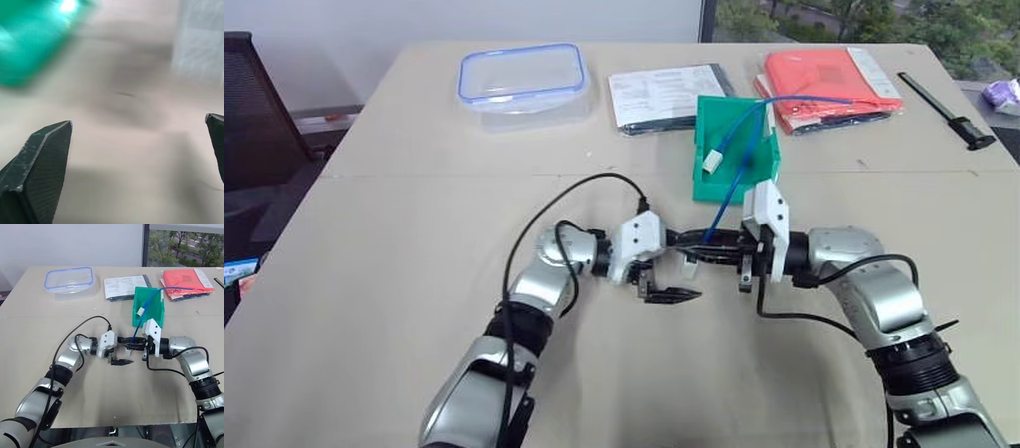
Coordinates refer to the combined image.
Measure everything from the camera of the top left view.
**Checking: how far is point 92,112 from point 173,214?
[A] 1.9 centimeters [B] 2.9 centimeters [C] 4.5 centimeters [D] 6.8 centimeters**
D

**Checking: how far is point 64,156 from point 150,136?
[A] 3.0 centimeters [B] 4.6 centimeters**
B

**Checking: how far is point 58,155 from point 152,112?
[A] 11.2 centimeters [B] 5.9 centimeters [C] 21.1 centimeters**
B

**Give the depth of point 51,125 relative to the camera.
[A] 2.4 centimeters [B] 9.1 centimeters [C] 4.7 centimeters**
B

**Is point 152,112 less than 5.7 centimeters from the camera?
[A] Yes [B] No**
B

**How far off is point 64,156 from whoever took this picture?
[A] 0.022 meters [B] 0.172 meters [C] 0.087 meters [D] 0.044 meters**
C

